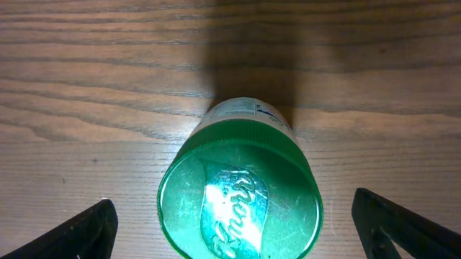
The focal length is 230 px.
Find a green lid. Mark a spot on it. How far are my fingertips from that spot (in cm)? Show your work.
Where the fingertips would meet: pixel (227, 214), depth: about 9.5 cm
Green lid: pixel (240, 211), depth: about 9.0 cm
Ahead = object depth - fingertip depth = 9.0 - 9.5 = -0.5 cm
Right of the fingertips: about 0.5 cm
Down from the fingertips: about -0.3 cm
Total distance = sqrt(ahead^2 + right^2 + down^2) = sqrt((-0.5)^2 + 0.5^2 + (-0.3)^2) = 0.8 cm
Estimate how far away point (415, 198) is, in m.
0.172
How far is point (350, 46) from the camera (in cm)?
14.6
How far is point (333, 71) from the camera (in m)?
0.152
